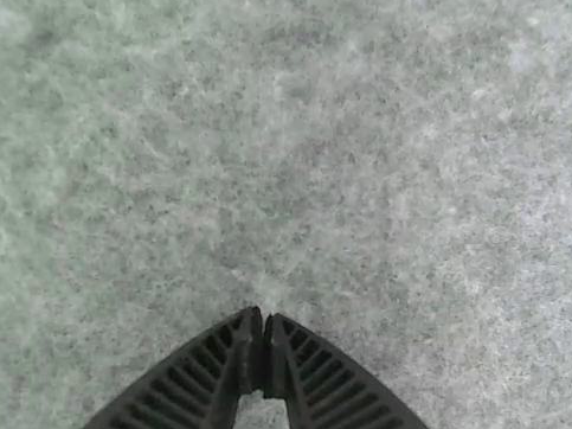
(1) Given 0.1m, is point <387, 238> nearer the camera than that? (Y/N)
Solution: N
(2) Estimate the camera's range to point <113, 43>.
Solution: 0.136m
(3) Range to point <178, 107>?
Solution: 0.136m
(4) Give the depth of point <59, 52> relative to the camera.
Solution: 0.134m
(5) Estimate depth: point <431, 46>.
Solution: 0.145m
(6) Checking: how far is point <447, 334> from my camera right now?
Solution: 0.138m
